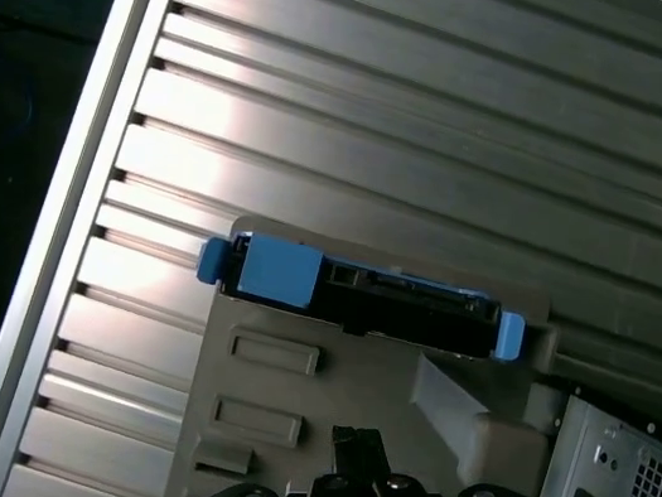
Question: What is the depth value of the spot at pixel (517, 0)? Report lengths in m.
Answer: Roughly 0.338 m

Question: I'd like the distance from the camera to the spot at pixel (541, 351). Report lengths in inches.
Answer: Roughly 11.7 in

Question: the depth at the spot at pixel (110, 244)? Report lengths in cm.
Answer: Roughly 32.8 cm

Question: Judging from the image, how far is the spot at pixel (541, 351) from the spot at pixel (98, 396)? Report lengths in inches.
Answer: Roughly 11.2 in

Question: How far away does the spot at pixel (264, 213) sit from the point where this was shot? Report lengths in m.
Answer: Roughly 0.331 m

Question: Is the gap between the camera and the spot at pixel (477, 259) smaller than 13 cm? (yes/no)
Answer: No

